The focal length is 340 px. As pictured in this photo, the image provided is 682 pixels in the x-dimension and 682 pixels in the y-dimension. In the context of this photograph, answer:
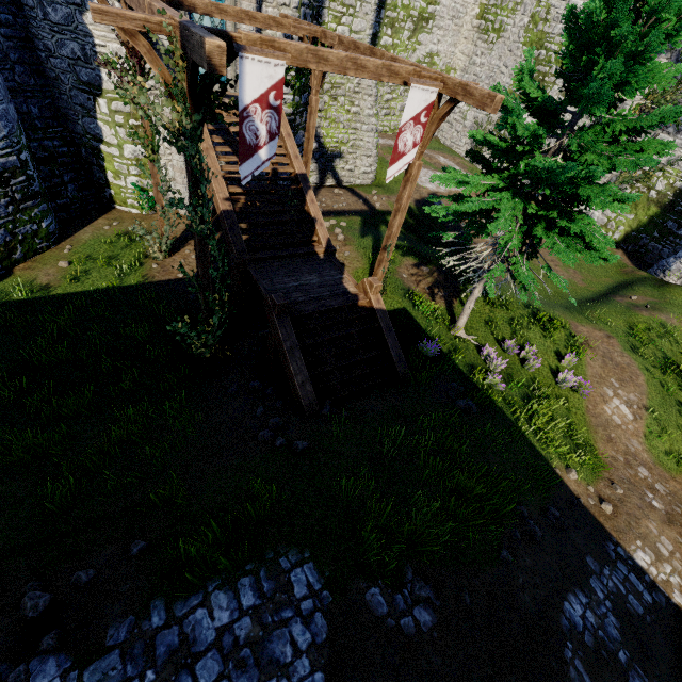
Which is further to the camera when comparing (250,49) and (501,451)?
(501,451)

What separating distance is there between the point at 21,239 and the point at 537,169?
16070mm

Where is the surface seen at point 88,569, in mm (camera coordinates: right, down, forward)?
(-3337, 3027, 4516)

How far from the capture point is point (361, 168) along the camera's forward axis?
71.7 ft

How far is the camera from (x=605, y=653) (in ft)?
19.2

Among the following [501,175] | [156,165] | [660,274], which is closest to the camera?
[501,175]

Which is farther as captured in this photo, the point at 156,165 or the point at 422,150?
the point at 156,165

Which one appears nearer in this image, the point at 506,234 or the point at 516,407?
the point at 516,407

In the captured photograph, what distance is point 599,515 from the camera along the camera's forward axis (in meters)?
8.86

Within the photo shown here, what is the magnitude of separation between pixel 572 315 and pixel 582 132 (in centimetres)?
942

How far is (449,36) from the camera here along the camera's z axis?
28875 mm

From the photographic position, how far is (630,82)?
7.17 m

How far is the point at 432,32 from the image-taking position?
27.9 metres

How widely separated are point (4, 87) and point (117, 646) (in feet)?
51.1

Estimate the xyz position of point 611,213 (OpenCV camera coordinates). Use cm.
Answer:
(1894, -893, 2391)

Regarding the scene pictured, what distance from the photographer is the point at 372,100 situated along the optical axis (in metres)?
19.9

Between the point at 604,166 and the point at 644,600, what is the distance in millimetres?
9650

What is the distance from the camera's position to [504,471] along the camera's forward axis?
308 inches

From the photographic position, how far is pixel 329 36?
11.0m

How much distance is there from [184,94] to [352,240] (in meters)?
9.89

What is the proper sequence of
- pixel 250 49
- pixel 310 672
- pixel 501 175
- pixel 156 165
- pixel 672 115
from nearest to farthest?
pixel 310 672, pixel 250 49, pixel 672 115, pixel 501 175, pixel 156 165

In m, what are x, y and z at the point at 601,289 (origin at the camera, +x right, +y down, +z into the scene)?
(14.64, -2.90, 19.16)

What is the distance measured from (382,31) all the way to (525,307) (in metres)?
25.4
